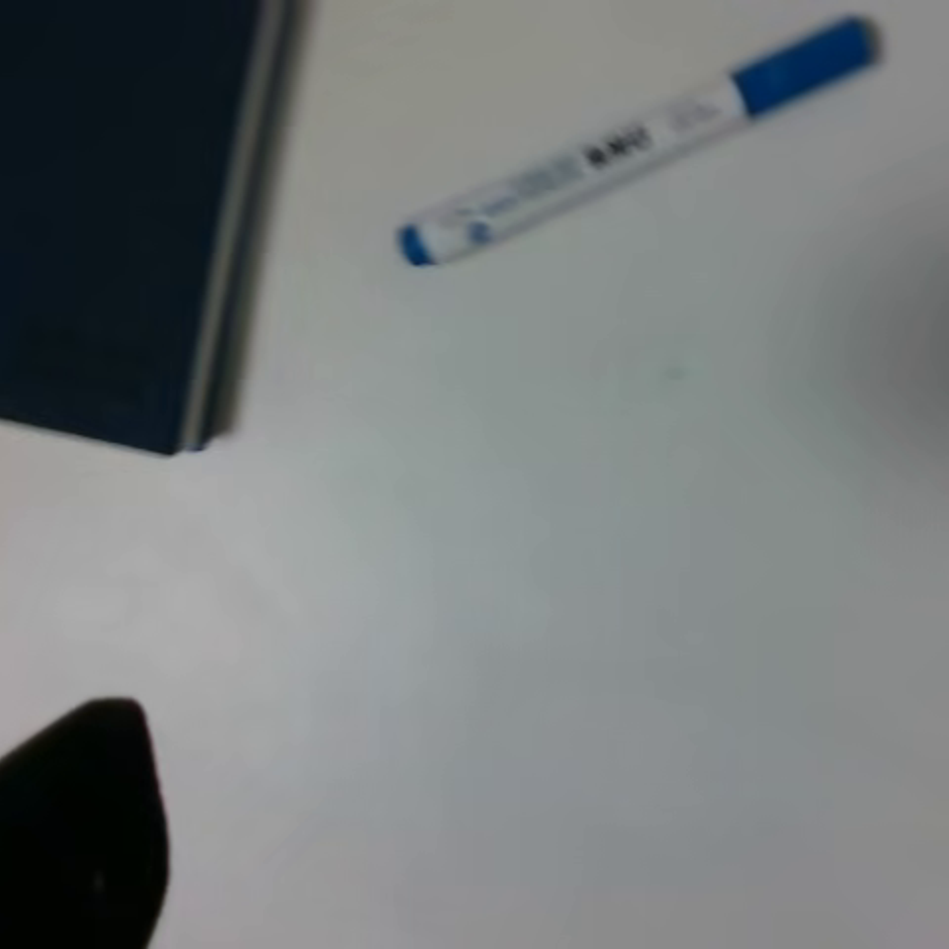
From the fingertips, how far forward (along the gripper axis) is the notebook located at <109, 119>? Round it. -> 0.27 meters
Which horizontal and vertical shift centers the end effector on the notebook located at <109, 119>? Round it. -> Left 0.14 meters, then up 0.03 meters
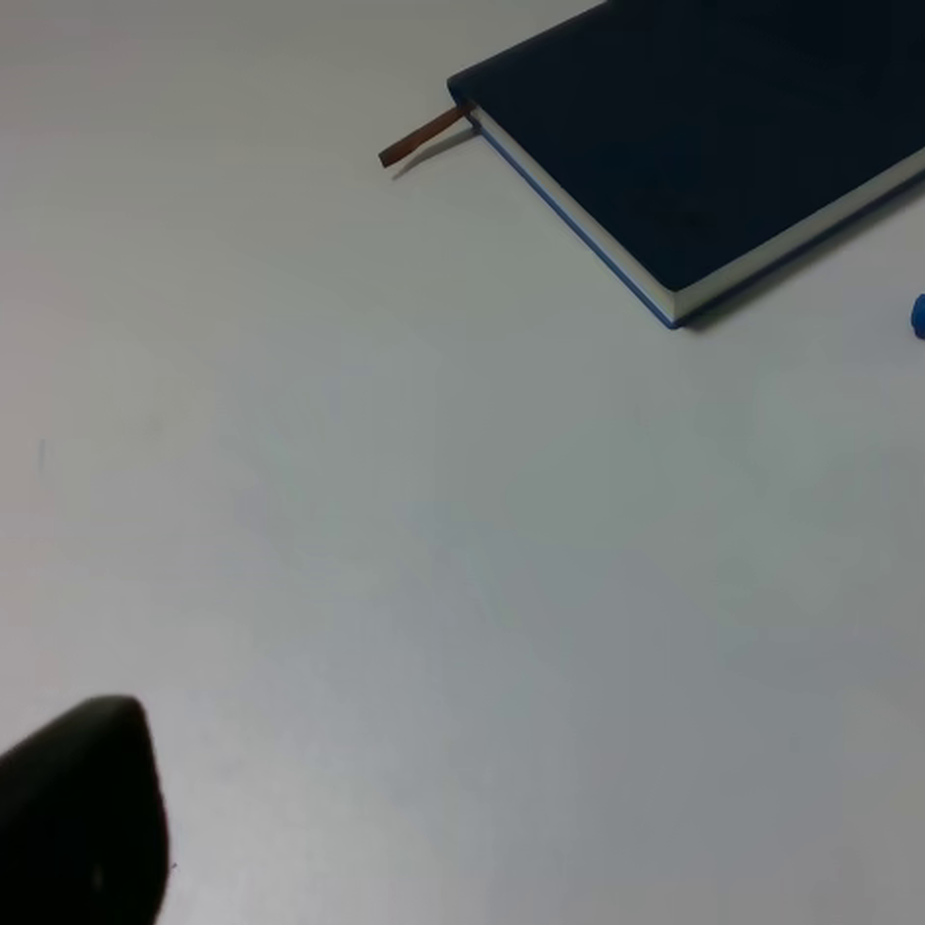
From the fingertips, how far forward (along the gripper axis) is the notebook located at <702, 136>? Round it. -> 0.39 meters
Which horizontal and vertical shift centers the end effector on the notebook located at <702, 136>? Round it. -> Right 0.04 meters, then up 0.01 meters
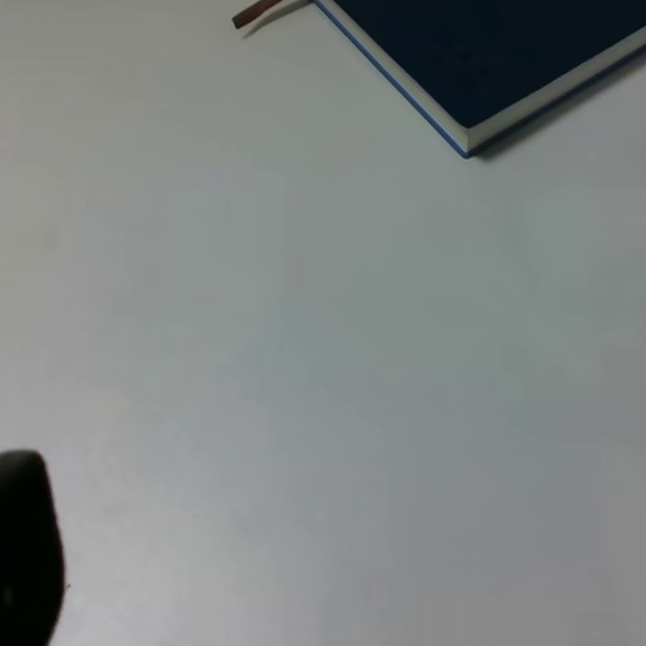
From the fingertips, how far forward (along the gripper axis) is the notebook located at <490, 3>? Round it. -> 0.39 meters
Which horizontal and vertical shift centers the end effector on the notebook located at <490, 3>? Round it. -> Right 0.04 meters, then up 0.01 meters
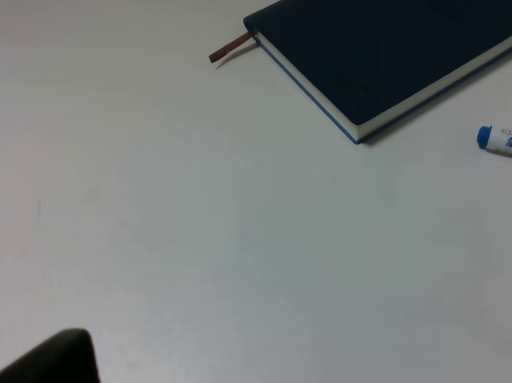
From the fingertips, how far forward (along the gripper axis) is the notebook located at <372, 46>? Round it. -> 0.39 meters
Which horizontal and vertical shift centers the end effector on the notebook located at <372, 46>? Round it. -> Right 0.04 meters, then up 0.01 meters
